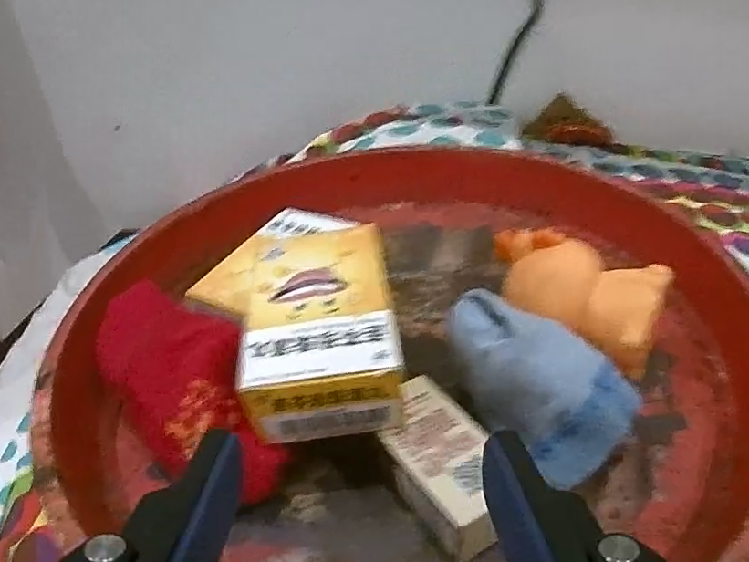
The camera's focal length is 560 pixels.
If the robot shifts sideways to the camera's left, does it go away from or toward the orange toy at column 554, row 278?
=> away from
Explaining to a person looking back at the camera: is the red sock at column 164, row 357 on their left or right relative to the orange toy at column 554, row 278?
=> right
After exchanging the two side halves of this picture, would the left half contain the red sock at column 164, row 357?
=> no
